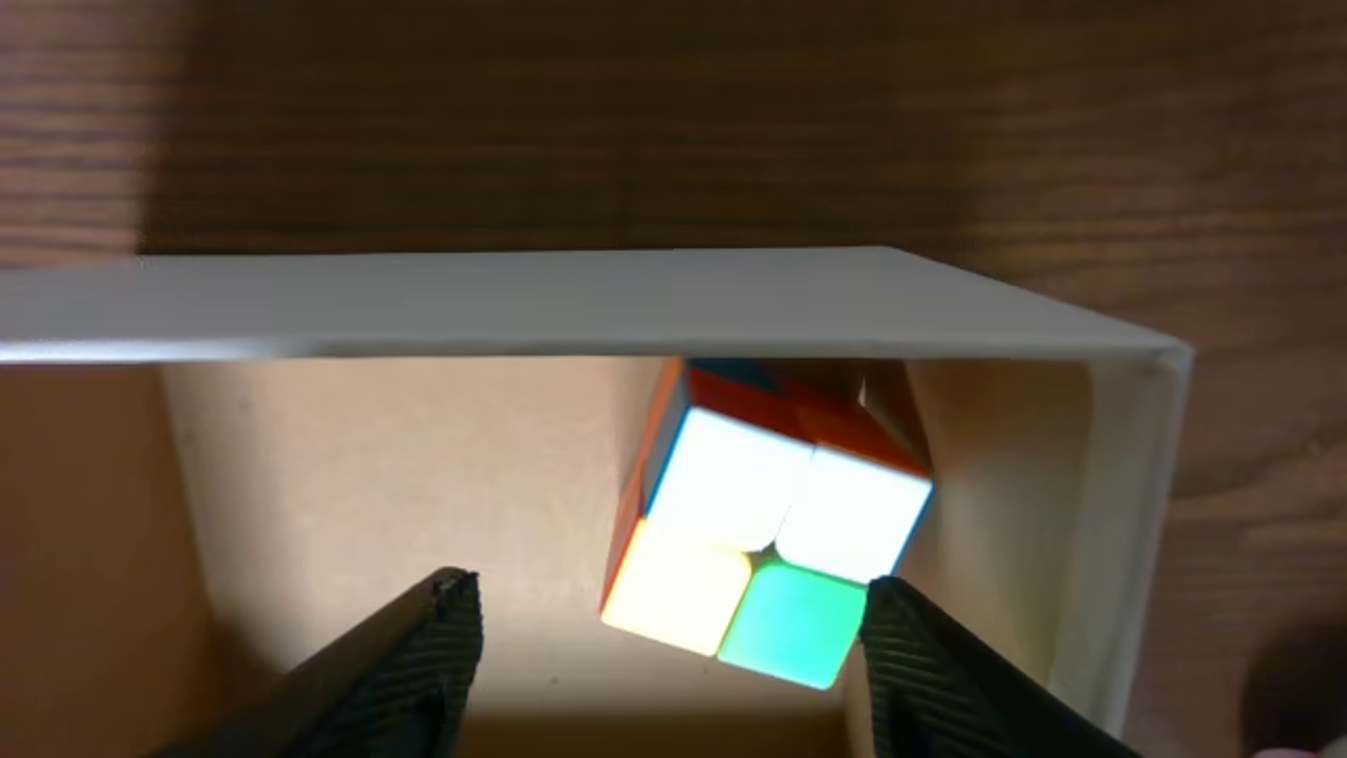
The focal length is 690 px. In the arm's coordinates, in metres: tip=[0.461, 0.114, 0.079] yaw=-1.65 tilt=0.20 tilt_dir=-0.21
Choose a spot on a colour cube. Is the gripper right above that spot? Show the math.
Colour cube: pixel (773, 495)
Going straight down, the gripper lands at: (663, 528)
Offset right in the picture: about 0.021 m
Offset up in the picture: about 0.007 m
Picture right, in the arm's axes = (cos(yaw), sin(yaw)) = (cos(-1.65), sin(-1.65)) = (-0.079, -0.997)
Picture up, in the arm's axes = (-sin(yaw), cos(yaw)) = (0.997, -0.079)
Move = offset right * picture right + offset up * picture up = 0.021 * (-0.079, -0.997) + 0.007 * (0.997, -0.079) = (0.005, -0.021) m
Goal = tip + move = (0.461, 0.114) + (0.005, -0.021) = (0.466, 0.093) m
Distance to move = sqrt(0.005^2 + (-0.021)^2) = 0.022 m
Lined up (within 0.02 m)? 0.022 >= 0.02, so no
